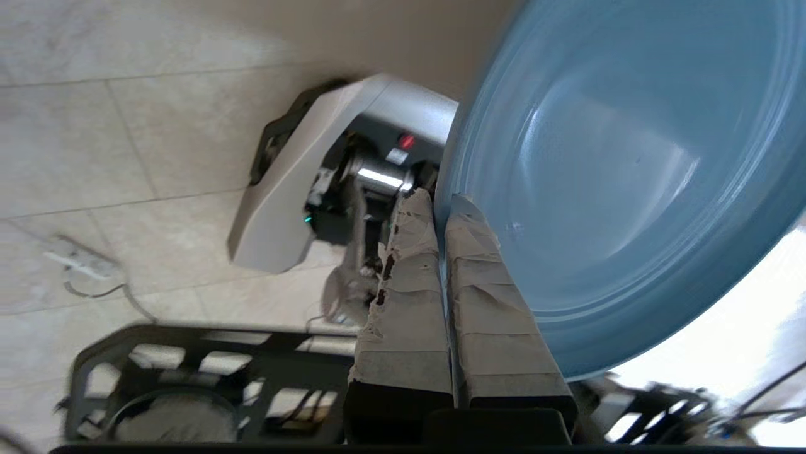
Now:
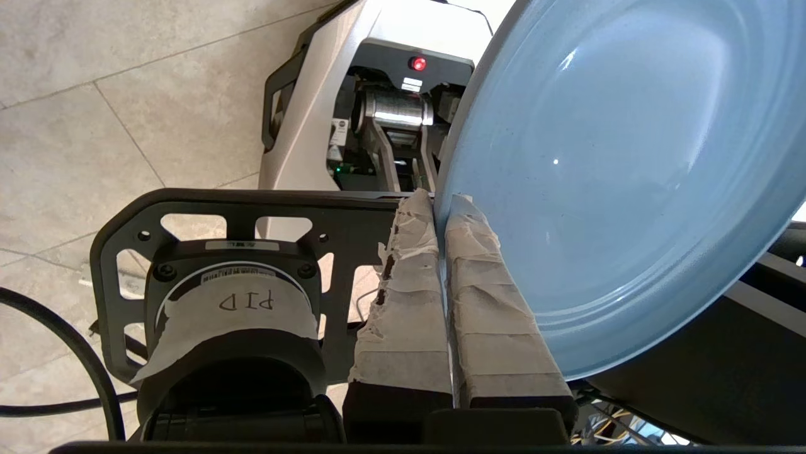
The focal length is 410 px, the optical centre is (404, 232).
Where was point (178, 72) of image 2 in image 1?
[188, 88]
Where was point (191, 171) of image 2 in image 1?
[178, 176]
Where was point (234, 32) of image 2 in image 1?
[248, 65]
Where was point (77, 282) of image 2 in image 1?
[42, 253]
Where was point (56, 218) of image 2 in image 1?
[38, 190]
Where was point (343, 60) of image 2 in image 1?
[339, 125]
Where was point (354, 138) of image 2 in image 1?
[335, 186]
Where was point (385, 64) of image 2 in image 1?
[375, 136]
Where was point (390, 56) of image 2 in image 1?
[382, 131]
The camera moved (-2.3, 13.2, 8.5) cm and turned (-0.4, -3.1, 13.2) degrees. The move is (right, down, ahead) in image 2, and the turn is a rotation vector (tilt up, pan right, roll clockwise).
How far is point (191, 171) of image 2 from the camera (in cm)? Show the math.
Match in image 1: (178, 176)
Lens distortion: small
Corrected for the turn = (178, 176) rotated by (0.4, 3.1, -13.2) degrees = (199, 224)
Disparity in y = 224 - 171 = 53 px
Pixels from centre = 224 - 232 = -8 px
Depth = (focal length * move down - pixels from centre * move ahead) / disparity = (410 * 13.2 - (-8) * 8.5) / 53 = (5412 - (-68)) / 53 = 5480 / 53 = 103.4 cm
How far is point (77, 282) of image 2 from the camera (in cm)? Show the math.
Match in image 1: (42, 253)
Lens distortion: small
Corrected for the turn = (42, 253) rotated by (0.4, 3.1, -13.2) degrees = (93, 325)
Disparity in y = 325 - 282 = 43 px
Pixels from centre = 325 - 232 = 93 px
Depth = (focal length * move down - pixels from centre * move ahead) / disparity = (410 * 13.2 - 93 * 8.5) / 43 = (5412 - 790.5) / 43 = 4621.5 / 43 = 107.5 cm
